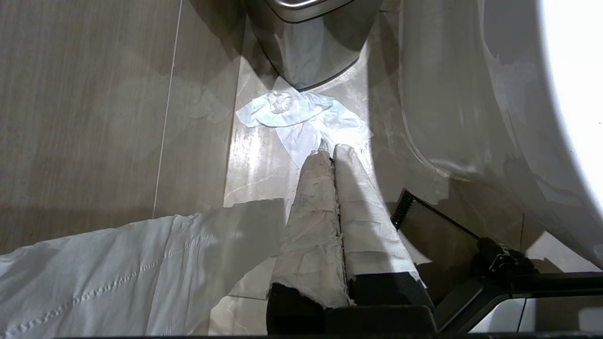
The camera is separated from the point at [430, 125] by 542 millimeters.
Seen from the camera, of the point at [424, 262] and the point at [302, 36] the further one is the point at [424, 262].
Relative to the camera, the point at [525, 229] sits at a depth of 604 millimeters.
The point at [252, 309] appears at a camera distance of 595 millimeters.
